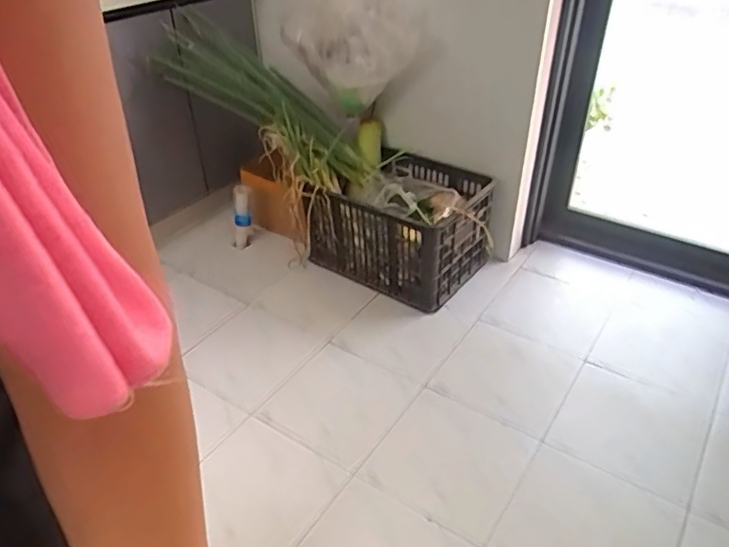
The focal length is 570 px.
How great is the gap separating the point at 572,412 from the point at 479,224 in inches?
20.97

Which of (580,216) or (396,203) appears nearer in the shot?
(396,203)

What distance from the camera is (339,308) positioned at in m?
1.67

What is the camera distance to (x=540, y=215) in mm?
1757

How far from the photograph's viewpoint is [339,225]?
166.0 centimetres

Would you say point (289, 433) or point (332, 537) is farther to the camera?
point (289, 433)

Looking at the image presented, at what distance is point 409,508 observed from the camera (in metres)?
1.14

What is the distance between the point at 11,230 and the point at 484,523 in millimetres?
1115

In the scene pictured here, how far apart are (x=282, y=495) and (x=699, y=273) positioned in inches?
53.98

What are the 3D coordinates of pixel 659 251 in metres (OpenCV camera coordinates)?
(0.919, -0.069, 1.785)

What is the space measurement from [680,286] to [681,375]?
1.426 feet

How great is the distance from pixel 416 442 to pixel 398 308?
456 millimetres

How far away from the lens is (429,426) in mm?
1286

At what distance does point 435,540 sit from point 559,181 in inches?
41.82

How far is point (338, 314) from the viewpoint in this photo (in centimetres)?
164.8

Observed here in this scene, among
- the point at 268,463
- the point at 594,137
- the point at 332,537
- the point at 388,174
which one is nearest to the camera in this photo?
the point at 332,537

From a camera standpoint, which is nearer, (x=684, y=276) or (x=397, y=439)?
(x=397, y=439)

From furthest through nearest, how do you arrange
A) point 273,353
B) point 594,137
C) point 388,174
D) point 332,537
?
point 594,137 > point 388,174 > point 273,353 > point 332,537

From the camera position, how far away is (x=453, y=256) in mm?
1563

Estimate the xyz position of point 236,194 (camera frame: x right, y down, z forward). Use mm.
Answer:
(-401, -247, 1792)

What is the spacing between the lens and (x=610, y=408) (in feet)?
4.60

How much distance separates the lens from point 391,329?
1559 mm

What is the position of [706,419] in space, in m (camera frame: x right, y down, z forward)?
(0.800, 0.342, 1.342)
